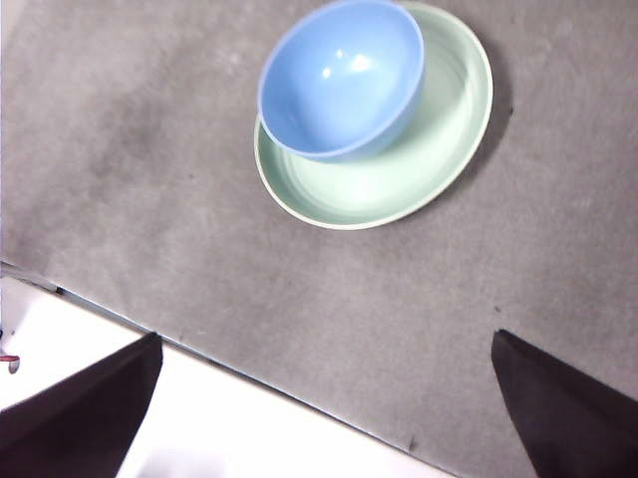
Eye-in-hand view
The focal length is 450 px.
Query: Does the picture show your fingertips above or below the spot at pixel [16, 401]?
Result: above
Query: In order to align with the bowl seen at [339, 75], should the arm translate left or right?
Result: right
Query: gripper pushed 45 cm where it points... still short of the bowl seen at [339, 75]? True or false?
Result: false
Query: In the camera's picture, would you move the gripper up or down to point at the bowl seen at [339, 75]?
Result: up
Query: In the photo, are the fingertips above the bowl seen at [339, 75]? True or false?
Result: false
